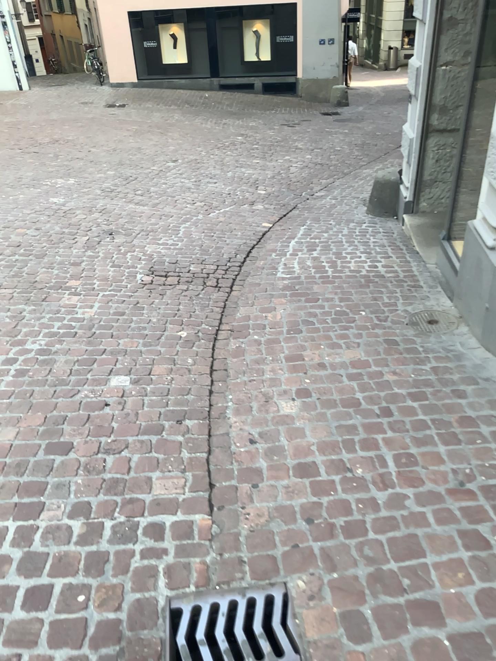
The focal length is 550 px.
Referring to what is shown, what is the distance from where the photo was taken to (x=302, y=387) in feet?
8.57

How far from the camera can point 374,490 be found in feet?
6.51

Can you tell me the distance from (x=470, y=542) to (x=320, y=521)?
1.58 feet

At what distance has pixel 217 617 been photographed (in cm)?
161

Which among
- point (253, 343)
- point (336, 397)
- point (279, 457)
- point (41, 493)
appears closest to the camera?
point (41, 493)

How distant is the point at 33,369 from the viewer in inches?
111

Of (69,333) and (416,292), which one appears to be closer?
(69,333)

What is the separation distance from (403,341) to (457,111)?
5.55ft

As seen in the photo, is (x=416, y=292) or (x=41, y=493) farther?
(x=416, y=292)

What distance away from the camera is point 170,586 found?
5.59ft

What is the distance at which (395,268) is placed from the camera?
3947 millimetres

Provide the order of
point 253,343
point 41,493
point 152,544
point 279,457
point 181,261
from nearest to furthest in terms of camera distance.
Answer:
1. point 152,544
2. point 41,493
3. point 279,457
4. point 253,343
5. point 181,261

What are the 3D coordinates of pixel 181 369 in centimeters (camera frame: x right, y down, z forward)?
(-34, 24, 282)

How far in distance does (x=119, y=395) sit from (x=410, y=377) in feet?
4.57

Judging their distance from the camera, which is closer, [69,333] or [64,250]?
[69,333]

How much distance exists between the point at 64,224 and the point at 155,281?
1.62 m

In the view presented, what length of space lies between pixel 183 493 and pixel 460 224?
2269 mm

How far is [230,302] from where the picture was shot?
3564 mm

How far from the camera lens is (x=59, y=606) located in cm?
163

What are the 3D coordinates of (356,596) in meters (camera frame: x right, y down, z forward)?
(0.33, 0.81, 1.63)

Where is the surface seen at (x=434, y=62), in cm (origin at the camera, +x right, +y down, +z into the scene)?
(142, -199, 418)

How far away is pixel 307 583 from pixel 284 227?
3.70m

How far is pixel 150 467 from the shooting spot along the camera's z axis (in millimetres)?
2160
